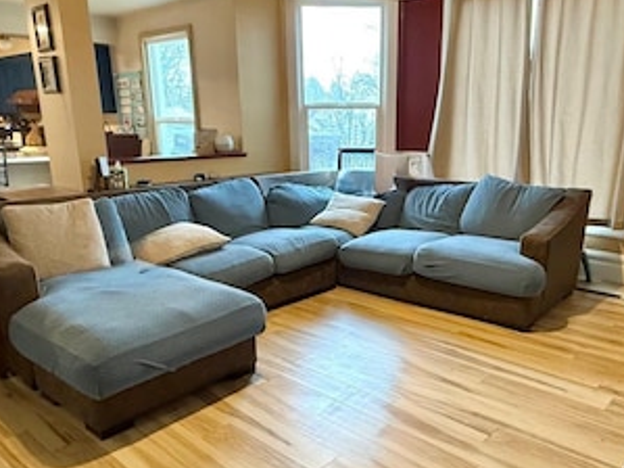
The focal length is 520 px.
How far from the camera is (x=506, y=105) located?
4.10 m

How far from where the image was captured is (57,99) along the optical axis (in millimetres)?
3802

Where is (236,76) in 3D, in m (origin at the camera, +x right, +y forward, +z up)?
(-0.59, 4.65, 1.31)

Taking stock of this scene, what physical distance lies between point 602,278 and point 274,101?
315 cm

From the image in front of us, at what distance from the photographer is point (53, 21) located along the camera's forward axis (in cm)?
363

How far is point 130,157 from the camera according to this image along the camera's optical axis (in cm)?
440

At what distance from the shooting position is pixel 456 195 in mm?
3895

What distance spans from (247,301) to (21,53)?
6.72 metres

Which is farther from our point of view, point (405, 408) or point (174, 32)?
point (174, 32)

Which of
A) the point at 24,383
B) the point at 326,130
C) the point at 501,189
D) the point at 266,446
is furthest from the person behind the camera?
the point at 326,130

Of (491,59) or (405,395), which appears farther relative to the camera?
(491,59)

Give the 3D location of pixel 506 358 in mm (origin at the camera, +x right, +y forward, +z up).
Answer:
(1036, 2622, -660)

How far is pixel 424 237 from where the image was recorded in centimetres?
370

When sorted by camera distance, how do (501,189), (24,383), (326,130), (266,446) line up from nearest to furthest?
1. (266,446)
2. (24,383)
3. (501,189)
4. (326,130)

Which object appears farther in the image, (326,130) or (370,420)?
(326,130)

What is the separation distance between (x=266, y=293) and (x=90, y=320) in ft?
4.53

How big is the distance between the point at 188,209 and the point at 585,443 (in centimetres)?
283

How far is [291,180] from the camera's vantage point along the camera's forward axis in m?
4.40

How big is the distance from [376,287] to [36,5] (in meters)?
2.91

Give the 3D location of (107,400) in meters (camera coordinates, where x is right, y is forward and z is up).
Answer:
(-0.77, 2.07, -0.65)

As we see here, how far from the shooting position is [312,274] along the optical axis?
3.69 metres

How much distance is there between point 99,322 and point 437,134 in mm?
3256

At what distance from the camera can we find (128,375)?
2055 mm
